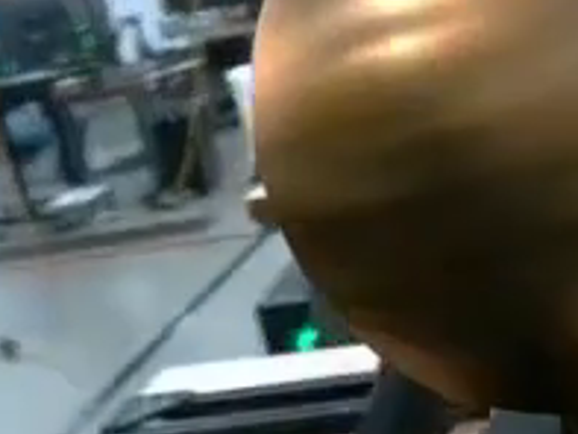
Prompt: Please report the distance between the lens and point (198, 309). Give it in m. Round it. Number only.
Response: 4.1

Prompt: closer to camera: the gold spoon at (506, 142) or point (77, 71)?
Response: gold spoon at (506, 142)

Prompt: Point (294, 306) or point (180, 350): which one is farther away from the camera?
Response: point (180, 350)

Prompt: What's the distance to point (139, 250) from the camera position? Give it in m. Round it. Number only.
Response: 5.3

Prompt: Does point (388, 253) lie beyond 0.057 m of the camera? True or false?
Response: true

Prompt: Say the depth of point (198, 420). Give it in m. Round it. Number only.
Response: 0.8

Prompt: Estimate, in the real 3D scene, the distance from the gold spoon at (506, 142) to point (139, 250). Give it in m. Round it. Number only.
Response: 5.2

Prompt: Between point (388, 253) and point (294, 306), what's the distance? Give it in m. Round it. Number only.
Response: 2.3

